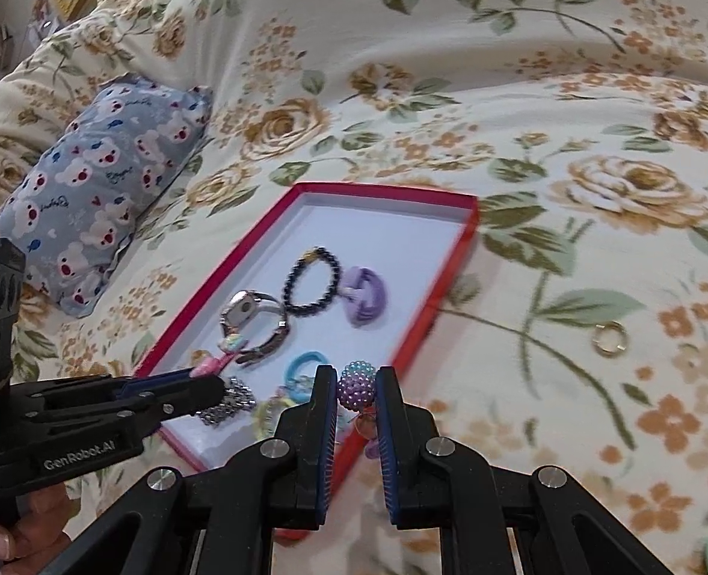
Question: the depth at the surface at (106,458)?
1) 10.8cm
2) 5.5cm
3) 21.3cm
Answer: 1

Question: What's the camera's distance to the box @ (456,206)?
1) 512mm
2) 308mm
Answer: 2

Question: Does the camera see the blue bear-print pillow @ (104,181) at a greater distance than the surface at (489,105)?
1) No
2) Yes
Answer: 2

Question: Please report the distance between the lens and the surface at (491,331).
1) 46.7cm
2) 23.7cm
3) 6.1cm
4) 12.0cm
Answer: 2

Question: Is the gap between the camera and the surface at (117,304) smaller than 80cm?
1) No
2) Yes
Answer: 2

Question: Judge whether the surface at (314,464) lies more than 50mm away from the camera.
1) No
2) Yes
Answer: 2

